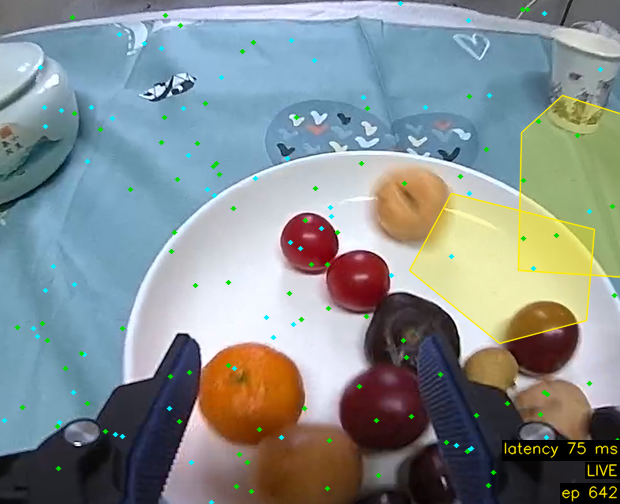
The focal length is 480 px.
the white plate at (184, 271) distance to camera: 9in.
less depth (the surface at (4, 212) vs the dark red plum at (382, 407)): The dark red plum at (382, 407).
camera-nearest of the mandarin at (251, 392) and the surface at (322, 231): The mandarin at (251, 392).
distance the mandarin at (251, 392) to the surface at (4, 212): 9in.
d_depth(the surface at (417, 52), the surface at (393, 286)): 7in.
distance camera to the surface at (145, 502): 3in.
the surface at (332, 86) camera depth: 16in.
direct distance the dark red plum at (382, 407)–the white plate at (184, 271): 5in.
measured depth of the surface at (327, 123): 14in.
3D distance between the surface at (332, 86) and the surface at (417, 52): 4in.
